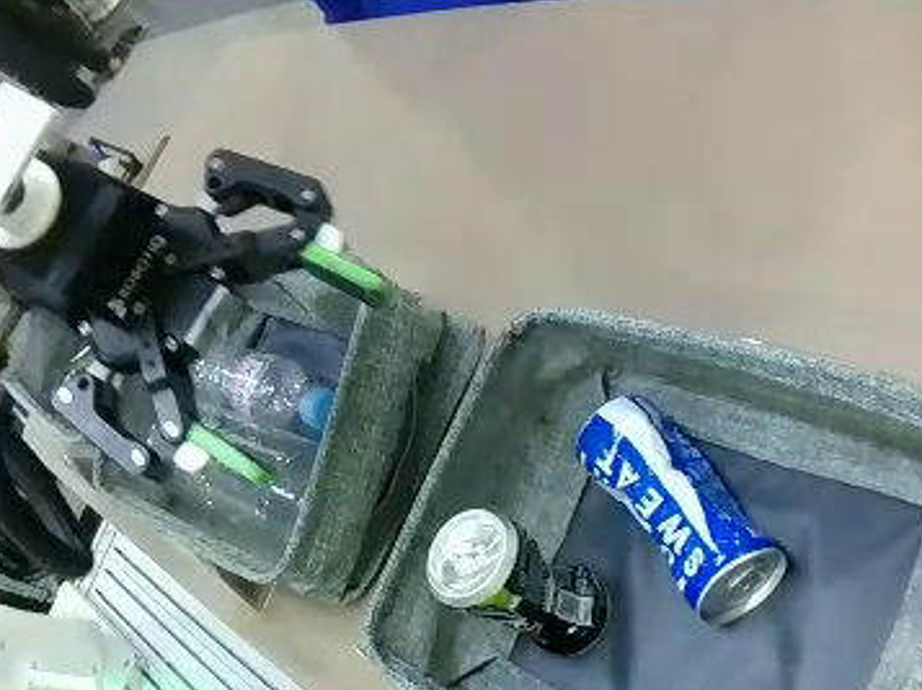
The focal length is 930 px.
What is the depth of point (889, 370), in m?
0.45
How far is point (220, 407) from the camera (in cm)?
81.3
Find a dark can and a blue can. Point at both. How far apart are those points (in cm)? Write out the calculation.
Dark can: at (486, 569), depth ≈ 43.8 cm
Blue can: at (727, 567), depth ≈ 42.7 cm
Difference across the image ≈ 11.5 cm
Depth difference = 43.8 - 42.7 = 1.1 cm
Total distance = √(difference across the image² + depth difference²) = √(11.5² + 1.1²) = 11.6 cm
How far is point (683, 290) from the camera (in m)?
0.56
